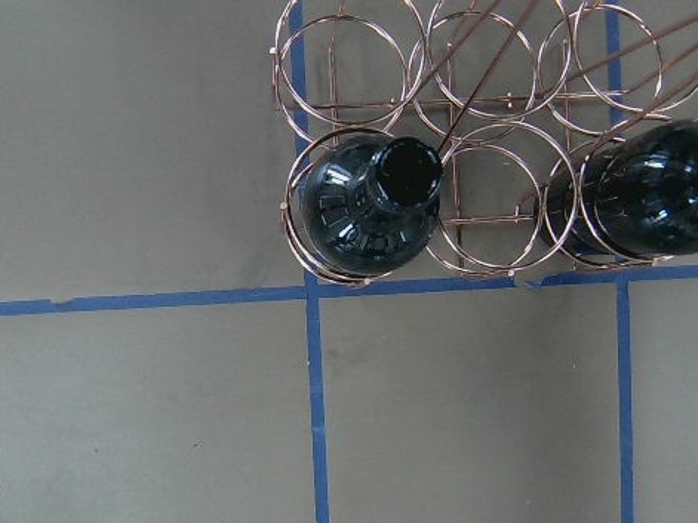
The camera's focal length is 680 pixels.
### How wide is the bottle @ (x=374, y=185), for grasping purposes?
A. 70 mm
B. 119 mm
C. 199 mm
D. 336 mm
A

